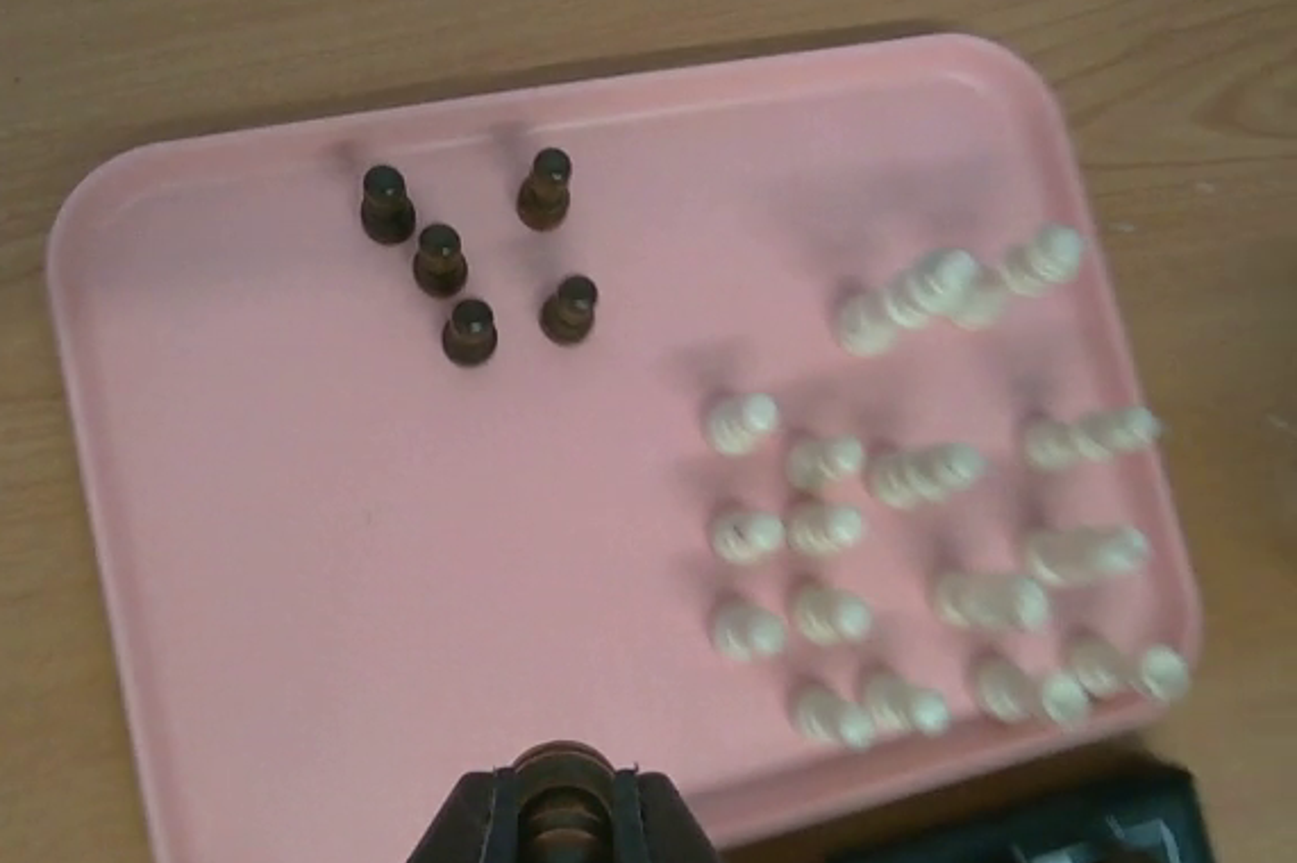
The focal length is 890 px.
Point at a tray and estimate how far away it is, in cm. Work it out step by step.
Pixel: (396, 568)
Endpoints: (105, 589), (1113, 305)
Apparent size = sqrt((1113 - 105)**2 + (589 - 305)**2) = 1047 px
True size ~ 31.3 cm
Distance = focal length * true size / apparent size = 890 * 31.3 / 1047 = 26.6 cm
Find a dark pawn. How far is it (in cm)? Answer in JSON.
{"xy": [385, 212], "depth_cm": 24.5}
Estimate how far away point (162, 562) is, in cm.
24.2
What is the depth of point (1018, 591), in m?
0.24
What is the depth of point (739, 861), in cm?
25.2
